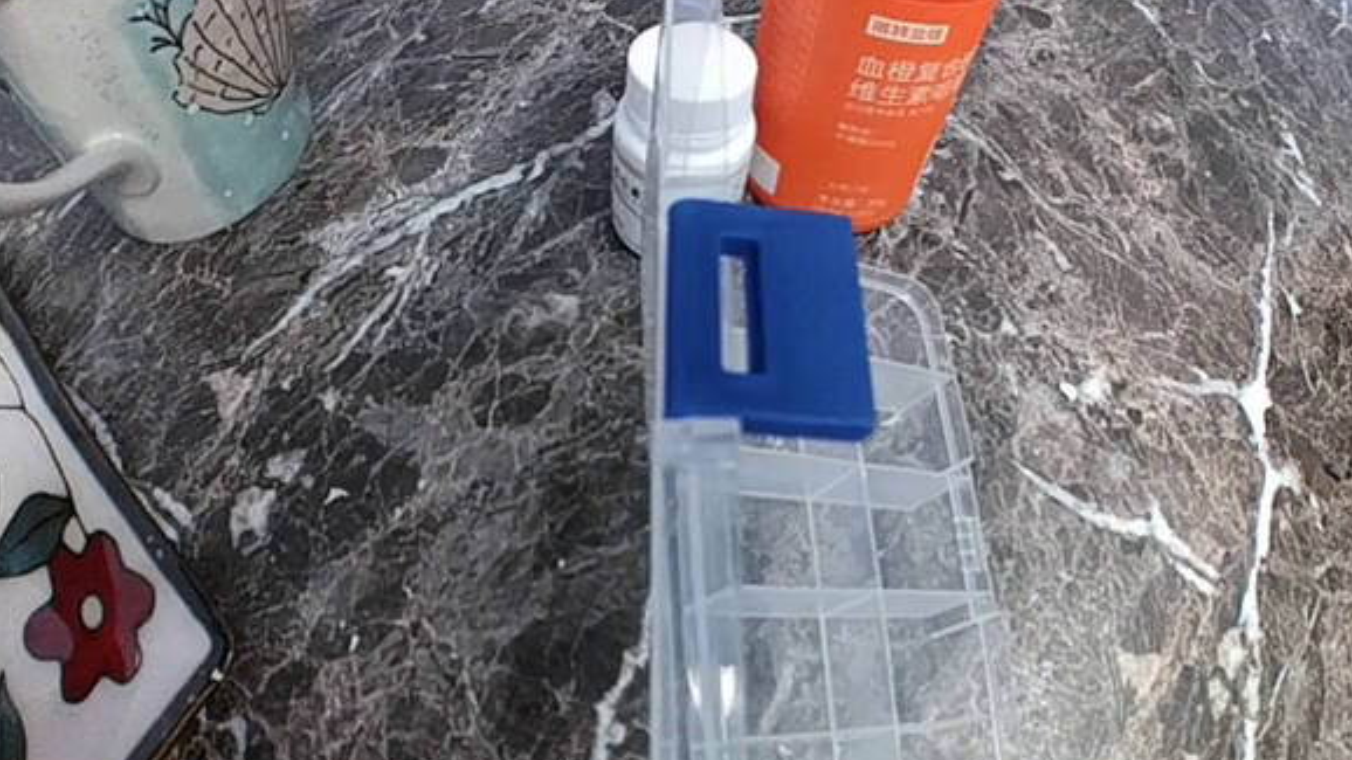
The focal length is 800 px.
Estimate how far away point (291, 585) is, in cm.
16.8
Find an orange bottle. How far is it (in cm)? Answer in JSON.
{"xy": [887, 43], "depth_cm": 15.3}
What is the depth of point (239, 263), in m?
0.199
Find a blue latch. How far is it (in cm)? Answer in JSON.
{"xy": [768, 316], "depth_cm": 7.5}
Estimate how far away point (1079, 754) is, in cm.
16.7
